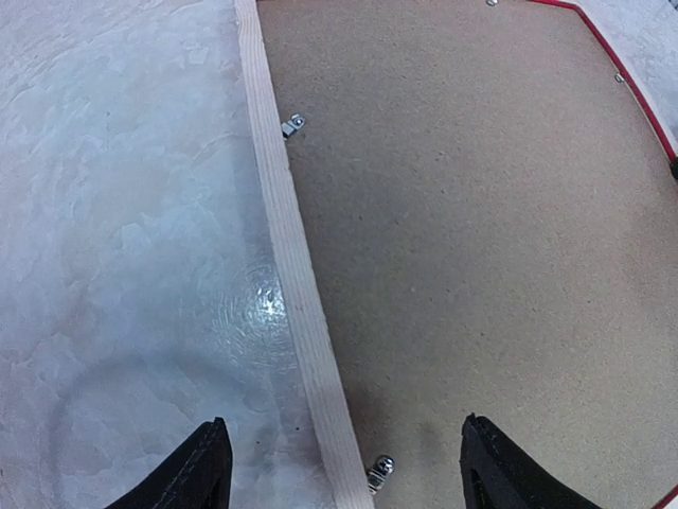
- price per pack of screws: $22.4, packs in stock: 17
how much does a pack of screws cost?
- a pack of screws costs $22.4.
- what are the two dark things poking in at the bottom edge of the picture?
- the gripper's fingers
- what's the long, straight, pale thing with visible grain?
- a strip of wood
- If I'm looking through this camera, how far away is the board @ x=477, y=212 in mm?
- ~188 mm.
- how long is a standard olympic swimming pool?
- 50 meters
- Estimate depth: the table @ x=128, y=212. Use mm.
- ~180 mm.
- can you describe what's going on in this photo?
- a flat brown board with a pale wooden strip along one side sits on a whitish, marbled surface. there are a few small shiny metal fittings on it and something thin and red runs along the far right edge. two black gripper fingers reach in from the bottom.
